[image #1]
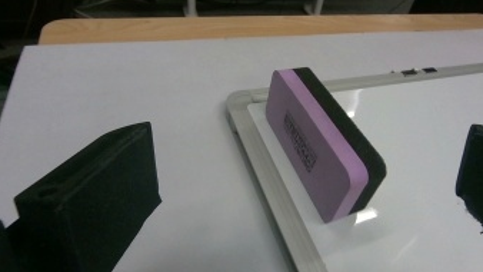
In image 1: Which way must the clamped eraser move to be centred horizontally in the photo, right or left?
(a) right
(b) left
b
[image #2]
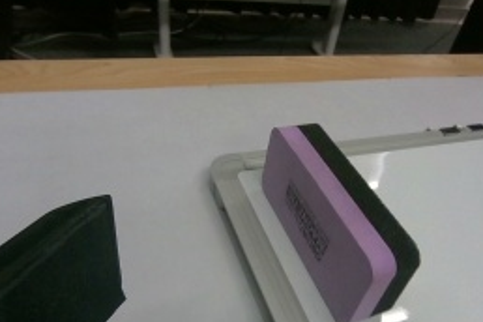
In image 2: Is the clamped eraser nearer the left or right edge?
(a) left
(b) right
b
